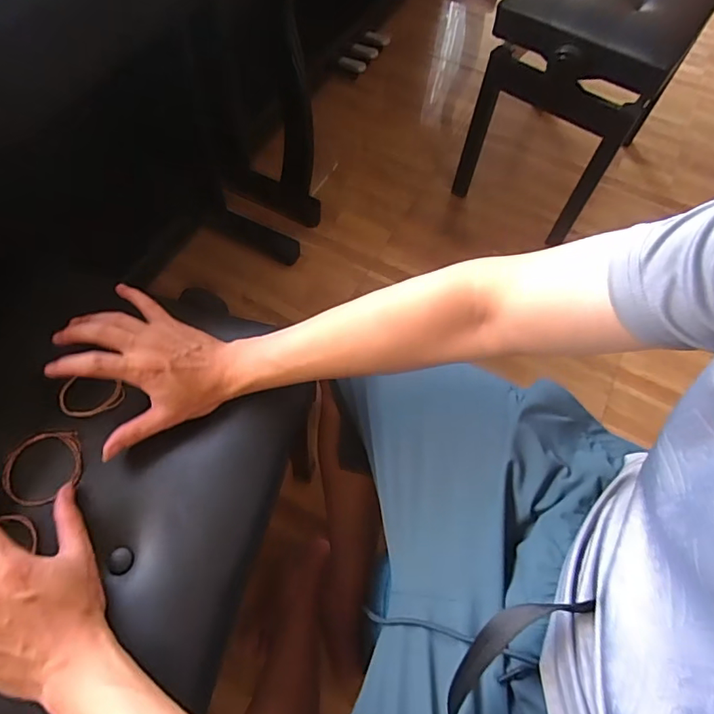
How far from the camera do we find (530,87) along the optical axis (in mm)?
1156

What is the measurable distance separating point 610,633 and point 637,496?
10.7 cm

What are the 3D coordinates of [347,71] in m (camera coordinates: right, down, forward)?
(-0.035, -1.002, 1.747)

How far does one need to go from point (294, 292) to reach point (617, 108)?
829mm

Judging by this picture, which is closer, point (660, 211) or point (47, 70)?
point (47, 70)

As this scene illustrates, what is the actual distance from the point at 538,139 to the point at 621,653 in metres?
1.629

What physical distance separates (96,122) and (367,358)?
1190 mm

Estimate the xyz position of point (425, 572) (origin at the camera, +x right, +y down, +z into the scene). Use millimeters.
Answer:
(65, 205, 491)

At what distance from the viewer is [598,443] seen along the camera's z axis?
524 millimetres

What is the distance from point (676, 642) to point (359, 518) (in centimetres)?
52.6

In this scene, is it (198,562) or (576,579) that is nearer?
(576,579)

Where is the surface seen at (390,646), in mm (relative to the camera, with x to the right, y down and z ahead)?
(29, 257, 459)

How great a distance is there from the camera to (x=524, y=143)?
171.4 cm

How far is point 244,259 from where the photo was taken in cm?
128.3

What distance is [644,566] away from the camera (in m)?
0.345

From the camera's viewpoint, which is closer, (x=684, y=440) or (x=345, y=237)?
(x=684, y=440)

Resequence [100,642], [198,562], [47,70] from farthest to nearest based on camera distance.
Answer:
[47,70] > [198,562] > [100,642]

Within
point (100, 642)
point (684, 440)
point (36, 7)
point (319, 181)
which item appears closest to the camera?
point (684, 440)

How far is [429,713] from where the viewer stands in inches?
16.14

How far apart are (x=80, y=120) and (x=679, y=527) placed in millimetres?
1443

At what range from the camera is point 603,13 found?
1063mm

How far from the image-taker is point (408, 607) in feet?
1.558

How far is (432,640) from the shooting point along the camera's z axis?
44.8 cm
